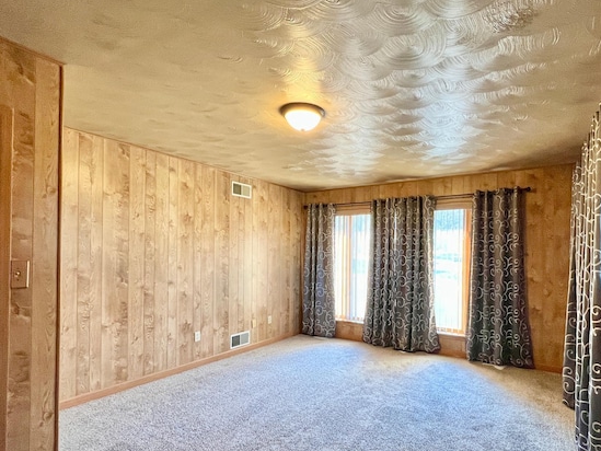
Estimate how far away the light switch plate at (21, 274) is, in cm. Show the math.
Edges: (20, 260), (20, 289)
Actual size ~ 14.0 cm
Size in pixels = 289 - 260 = 29 px
Focal length ~ 350 px
Depth = focal length * actual size / size in pixels = 350 * 14.0 / 29 = 169.0 cm
